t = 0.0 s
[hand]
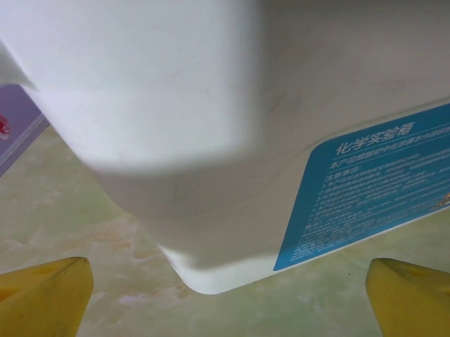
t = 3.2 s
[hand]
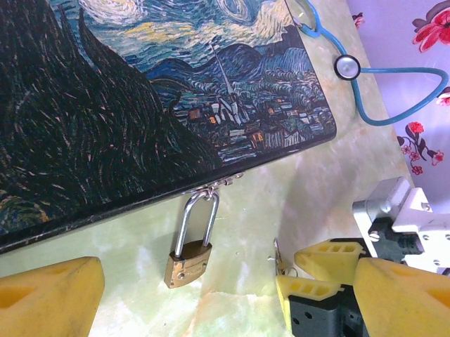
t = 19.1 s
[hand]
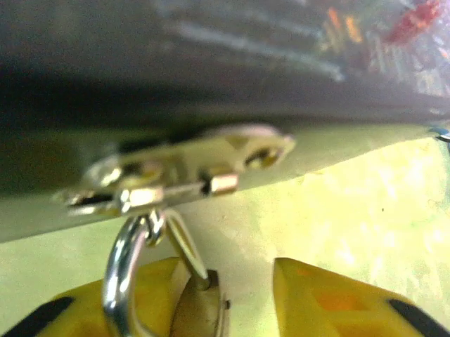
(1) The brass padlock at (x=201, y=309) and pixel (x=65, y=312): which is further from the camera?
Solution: The brass padlock at (x=201, y=309).
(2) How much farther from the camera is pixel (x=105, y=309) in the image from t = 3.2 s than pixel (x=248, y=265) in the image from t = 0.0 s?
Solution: 3.0 cm.
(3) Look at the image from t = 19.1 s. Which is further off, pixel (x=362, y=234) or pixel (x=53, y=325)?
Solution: Pixel (x=362, y=234).
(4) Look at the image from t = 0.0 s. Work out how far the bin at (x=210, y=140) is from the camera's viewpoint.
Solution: 6.1 cm.
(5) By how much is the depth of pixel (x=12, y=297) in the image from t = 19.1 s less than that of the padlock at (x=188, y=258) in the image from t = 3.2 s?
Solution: 9.7 cm.
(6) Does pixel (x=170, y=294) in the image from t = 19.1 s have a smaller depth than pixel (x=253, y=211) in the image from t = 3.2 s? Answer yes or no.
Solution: Yes.
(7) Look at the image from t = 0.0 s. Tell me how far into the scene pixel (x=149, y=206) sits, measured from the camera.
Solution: 7.5 cm.
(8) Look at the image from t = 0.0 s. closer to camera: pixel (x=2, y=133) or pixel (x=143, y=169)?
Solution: Pixel (x=143, y=169).
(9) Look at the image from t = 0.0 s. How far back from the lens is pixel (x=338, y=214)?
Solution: 11.4 cm.
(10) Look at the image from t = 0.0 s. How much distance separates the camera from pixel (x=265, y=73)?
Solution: 5.3 cm.
